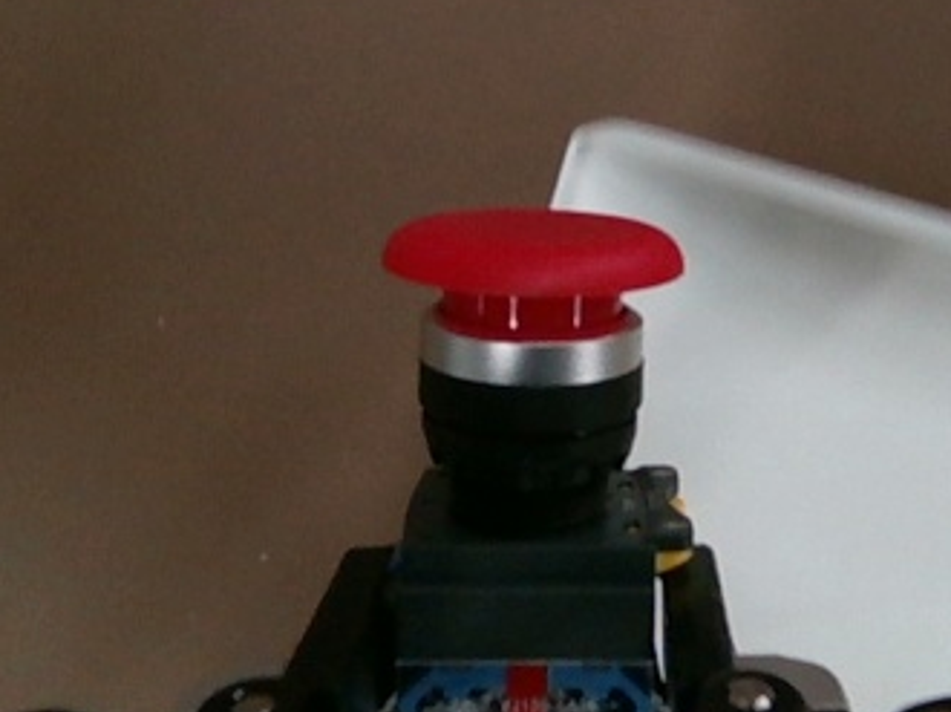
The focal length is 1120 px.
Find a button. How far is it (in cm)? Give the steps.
Pixel: (531, 257)
Edges: (399, 273), (678, 273)
Apparent size = 678 - 399 = 279 px
Real size ≈ 3.5 cm
Depth = focal length × real size / apparent size = 1120 × 3.5 / 279 = 14.1 cm
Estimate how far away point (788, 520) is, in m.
0.27
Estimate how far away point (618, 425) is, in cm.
13.9
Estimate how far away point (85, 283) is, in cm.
39.7
